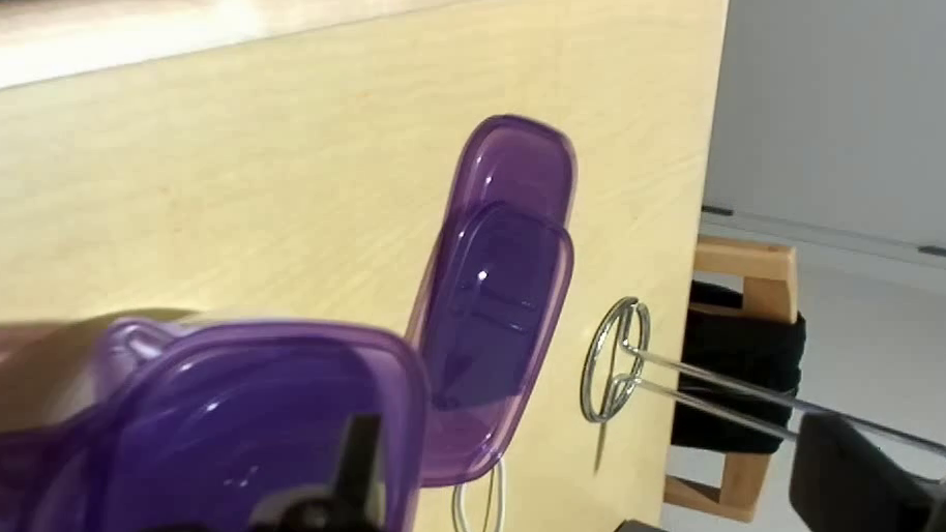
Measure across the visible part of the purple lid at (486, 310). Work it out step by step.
Physical size ≈ 27.5 cm
Edge pixels: (433, 486), (543, 125)
Apparent size = √((543 − 433)² + (486 − 125)²) = 377 px
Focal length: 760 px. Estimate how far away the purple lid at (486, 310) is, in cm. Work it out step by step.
Distance from the camera = focal length × physical size ÷ apparent size = 760 × 27.5 ÷ 377 = 55.4 cm
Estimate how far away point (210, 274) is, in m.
0.366
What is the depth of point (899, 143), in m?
2.015
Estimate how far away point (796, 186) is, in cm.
219.3
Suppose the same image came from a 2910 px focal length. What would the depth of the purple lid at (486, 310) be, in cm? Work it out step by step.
Distance from the camera = focal length × physical size ÷ apparent size = 2910 × 27.5 ÷ 377 = 212.3 cm
